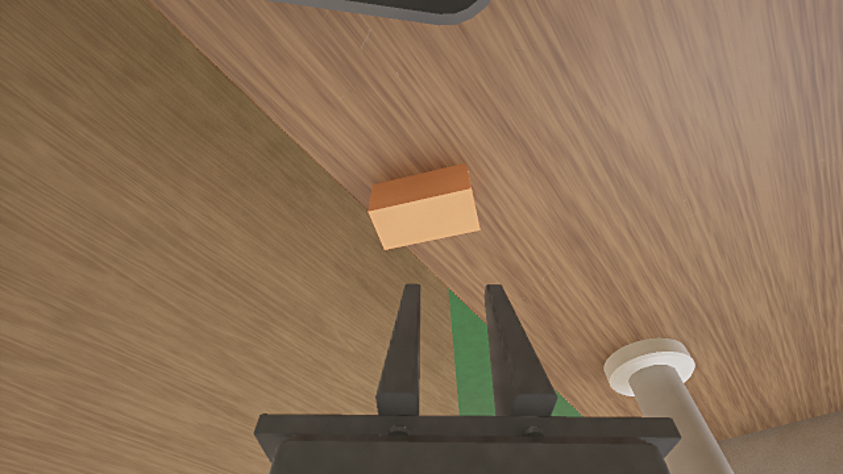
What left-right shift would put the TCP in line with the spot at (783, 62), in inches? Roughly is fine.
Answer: 8 in right.
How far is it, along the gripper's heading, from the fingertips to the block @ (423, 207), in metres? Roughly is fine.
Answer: Around 0.12 m to go.
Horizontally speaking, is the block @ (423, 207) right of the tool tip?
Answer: No.
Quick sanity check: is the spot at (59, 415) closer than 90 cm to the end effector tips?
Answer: Yes.
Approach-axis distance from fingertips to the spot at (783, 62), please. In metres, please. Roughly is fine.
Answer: Roughly 0.15 m.
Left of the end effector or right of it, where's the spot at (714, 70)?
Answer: Confirmed: right.
